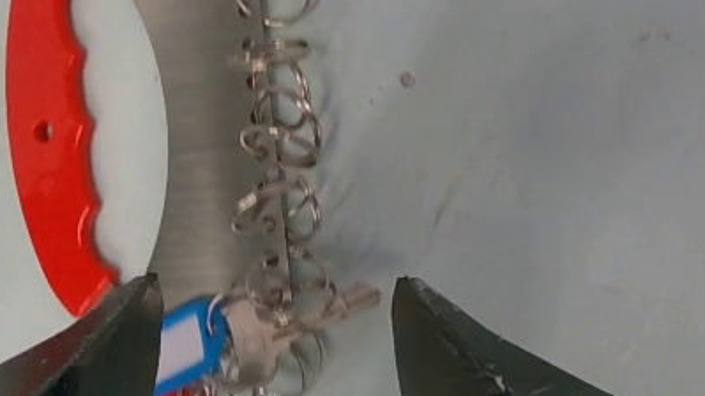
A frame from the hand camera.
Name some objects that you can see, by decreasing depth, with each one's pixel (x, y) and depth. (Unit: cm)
- metal ring: [251, 216], 19.9 cm
- metal ring: [274, 296], 19.8 cm
- metal ring: [253, 55], 19.5 cm
- metal ring: [294, 151], 19.4 cm
- metal ring: [322, 283], 19.4 cm

